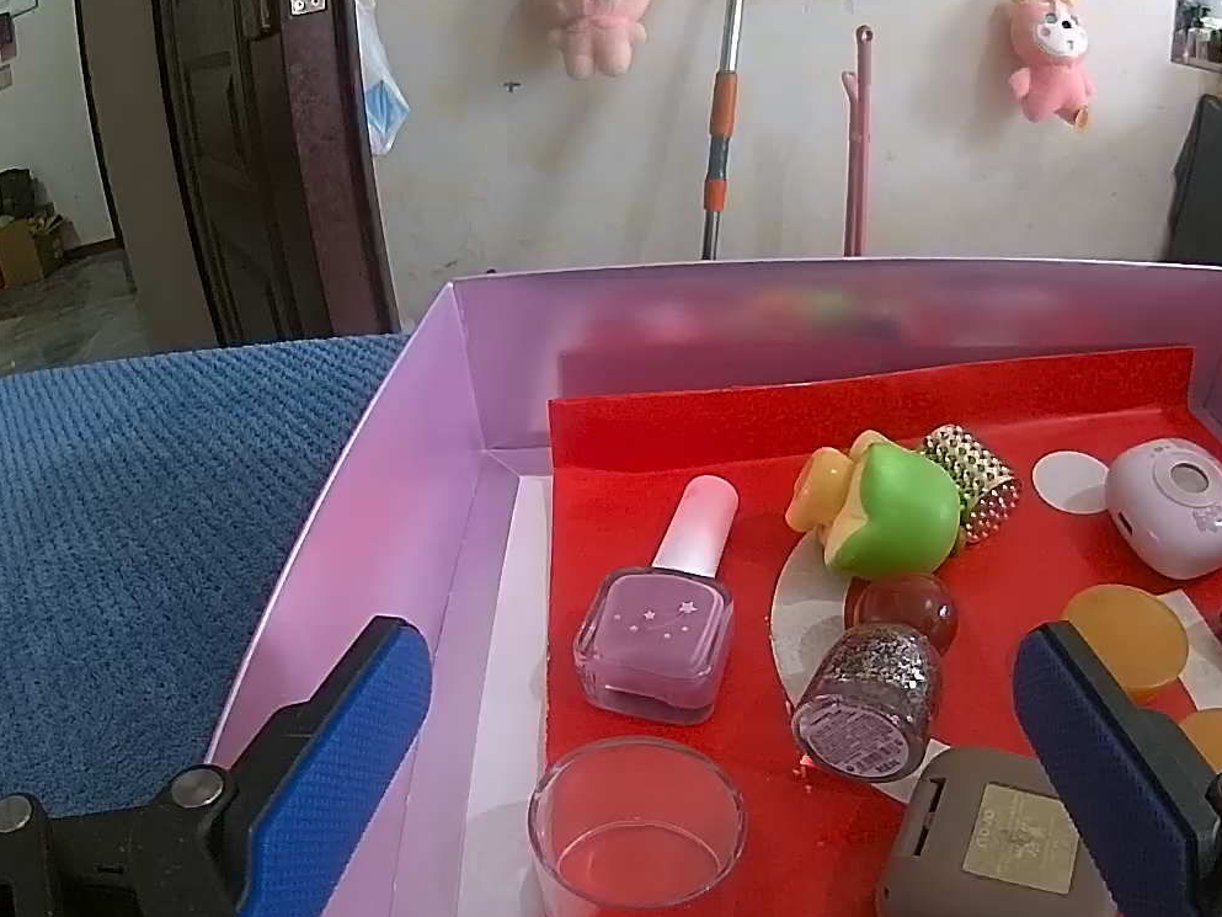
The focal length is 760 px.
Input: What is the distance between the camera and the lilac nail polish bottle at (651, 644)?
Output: Close to 6.8 in.
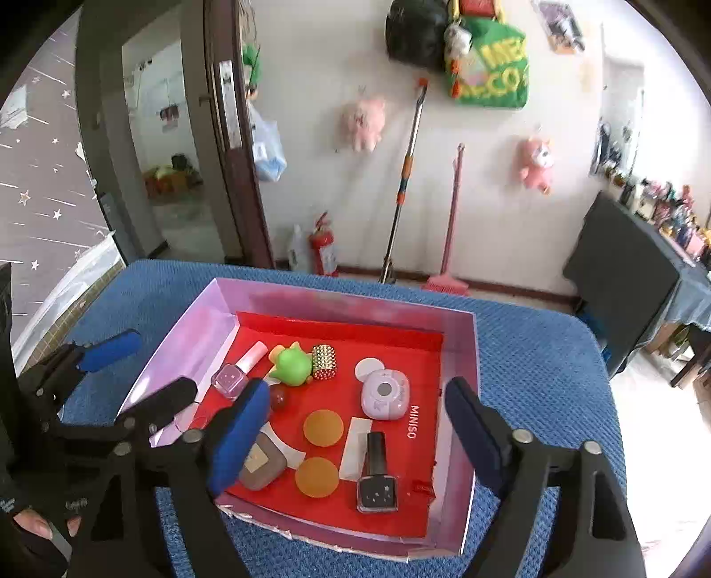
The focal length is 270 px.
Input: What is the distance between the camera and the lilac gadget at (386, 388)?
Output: Close to 9.8 in.
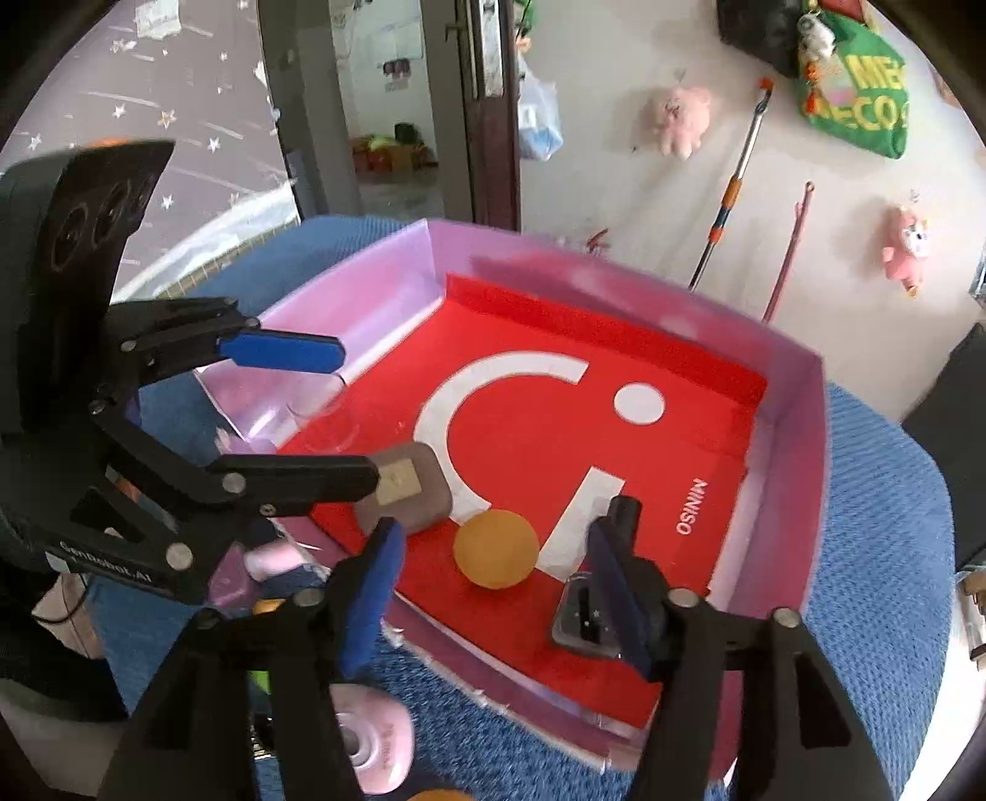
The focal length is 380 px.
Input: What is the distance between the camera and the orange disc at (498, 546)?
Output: Close to 6.4 in.
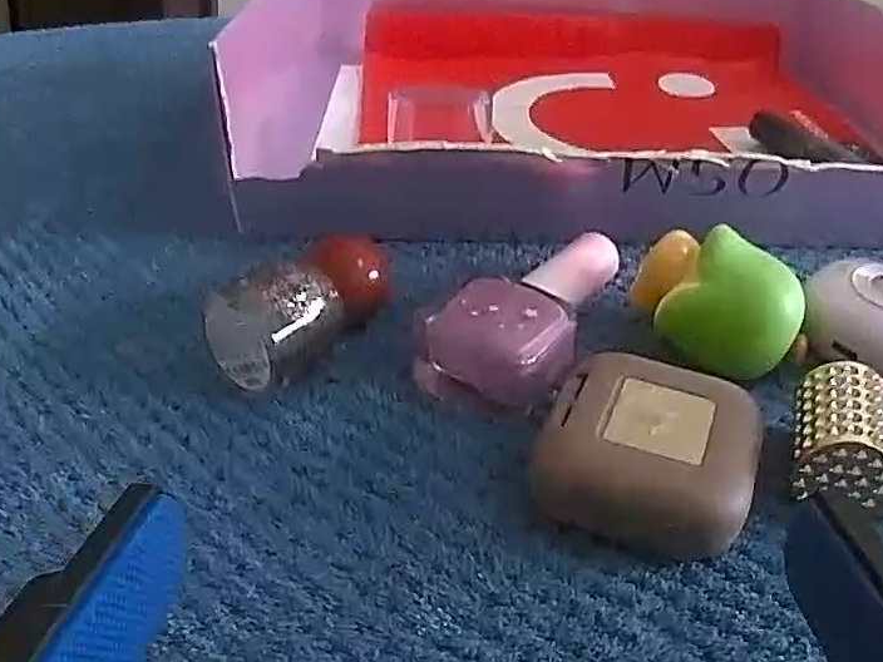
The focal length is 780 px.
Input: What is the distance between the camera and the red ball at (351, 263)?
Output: Close to 8.3 in.
